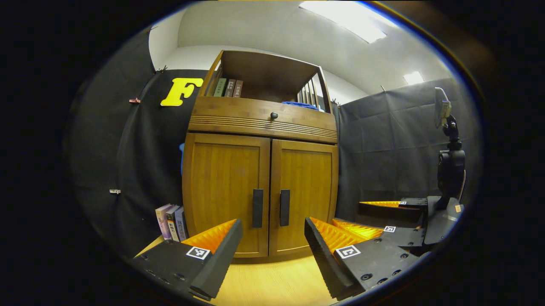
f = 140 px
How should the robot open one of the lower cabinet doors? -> Grip its dark handle and pull gently.
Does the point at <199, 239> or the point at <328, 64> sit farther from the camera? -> The point at <328, 64>
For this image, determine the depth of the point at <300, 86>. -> 0.870 m
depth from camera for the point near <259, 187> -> 0.438 m
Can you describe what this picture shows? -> A fisheye view shows a brown wooden cabinet with two doors, a drawer and an open top shelf, standing between black-draped walls with a yellow letter F on the left and black and orange gripper fingers in the foreground.
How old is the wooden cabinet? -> I can't tell the cabinet's age from a photo.
